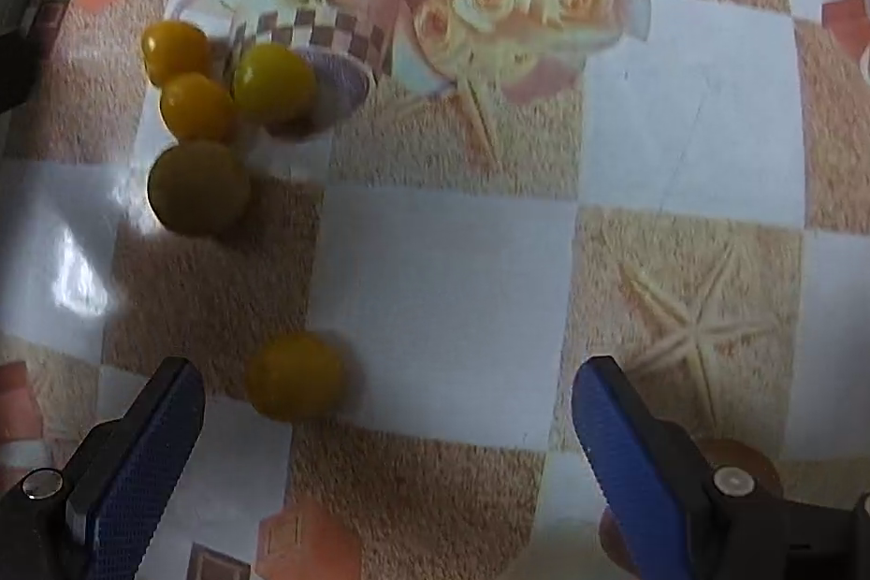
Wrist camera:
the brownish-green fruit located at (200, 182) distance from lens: 138 millimeters
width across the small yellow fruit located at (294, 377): 23 millimeters
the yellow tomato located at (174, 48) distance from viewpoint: 151 millimeters
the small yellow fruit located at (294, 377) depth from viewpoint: 129 millimeters
